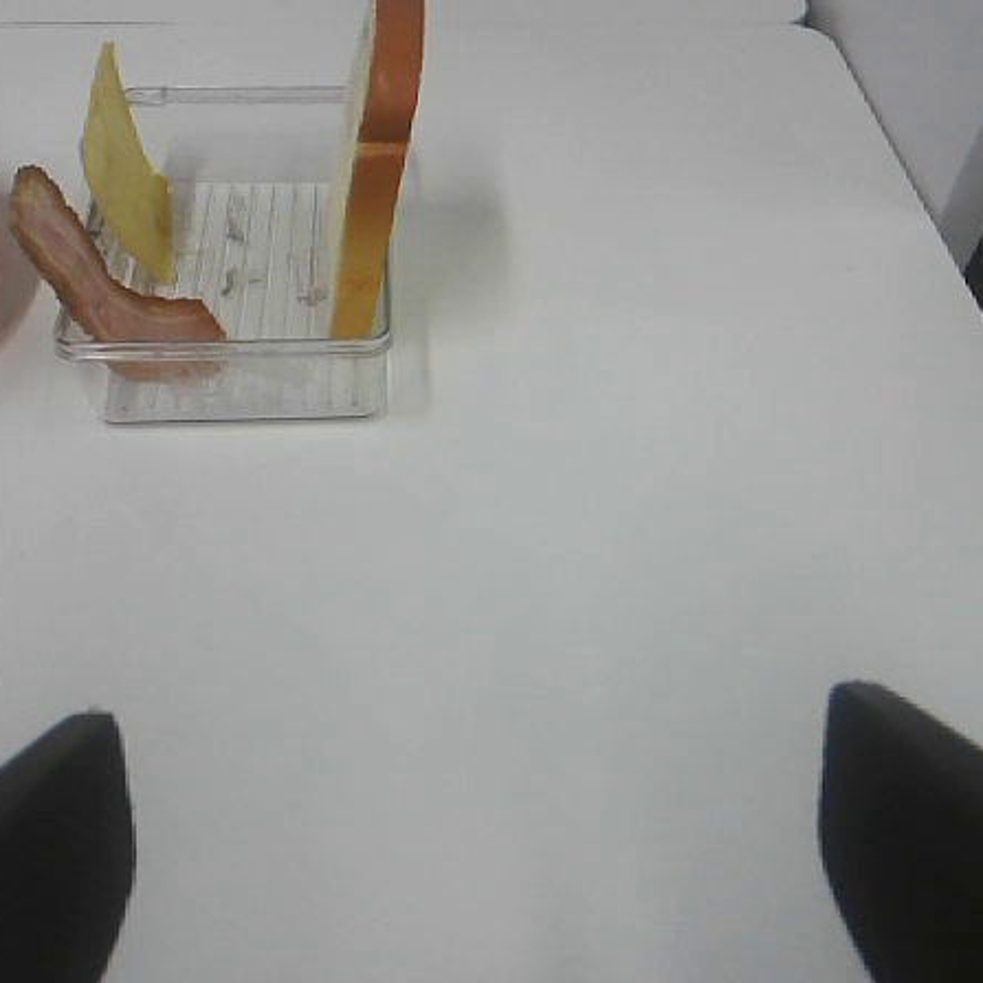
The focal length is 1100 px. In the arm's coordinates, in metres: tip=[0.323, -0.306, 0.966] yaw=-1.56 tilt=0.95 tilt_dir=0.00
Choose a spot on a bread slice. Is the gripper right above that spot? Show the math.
Bread slice: pixel (383, 89)
Spot straight below the gripper: below the image
Error right in the image ≈ -0.020 m
Error up in the image ≈ 0.315 m
Image right, in the arm's axes = (cos(yaw), sin(yaw)) = (cos(-1.56), sin(-1.56)) = (0.011, -1.000)
Image up, in the arm's axes = (-sin(yaw), cos(yaw)) = (1.000, 0.011)
Move = error right × image right + error up × image up = -0.020 × (0.011, -1.000) + 0.315 × (1.000, 0.011) = (0.315, 0.023) m
Target = tip + move = (0.323, -0.306) + (0.315, 0.023) = (0.638, -0.283) m
Length of the move = √(0.315² + 0.023²) = 0.316 m
Lined up (within 0.02 m)? 0.316 ≥ 0.02, so no
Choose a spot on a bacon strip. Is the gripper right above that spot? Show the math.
Bacon strip: pixel (115, 313)
Spot straight below the gripper: below the image
Error right in the image ≈ -0.128 m
Error up in the image ≈ 0.267 m
Image right, in the arm's axes = (cos(yaw), sin(yaw)) = (cos(-1.56), sin(-1.56)) = (0.011, -1.000)
Image up, in the arm's axes = (-sin(yaw), cos(yaw)) = (1.000, 0.011)
Move = error right × image right + error up × image up = -0.128 × (0.011, -1.000) + 0.267 × (1.000, 0.011) = (0.266, 0.131) m
Target = tip + move = (0.323, -0.306) + (0.266, 0.131) = (0.589, -0.175) m
Length of the move = √(0.266² + 0.131²) = 0.297 m
Lined up (within 0.02 m)? 0.297 ≥ 0.02, so no
